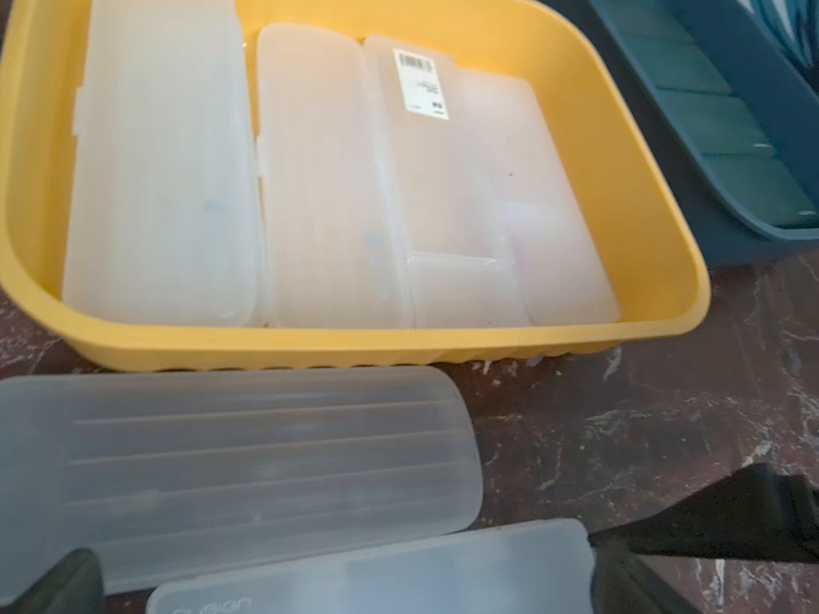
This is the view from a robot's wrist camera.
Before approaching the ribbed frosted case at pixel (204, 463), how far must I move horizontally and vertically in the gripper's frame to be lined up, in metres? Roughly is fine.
left by 0.06m; down by 0.07m
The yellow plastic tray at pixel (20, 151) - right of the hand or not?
no
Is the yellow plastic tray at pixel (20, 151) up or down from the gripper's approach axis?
up
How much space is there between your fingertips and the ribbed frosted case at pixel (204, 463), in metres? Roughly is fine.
0.13m
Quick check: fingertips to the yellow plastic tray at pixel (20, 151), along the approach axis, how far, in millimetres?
123mm
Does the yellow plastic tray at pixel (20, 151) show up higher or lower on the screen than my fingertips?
higher
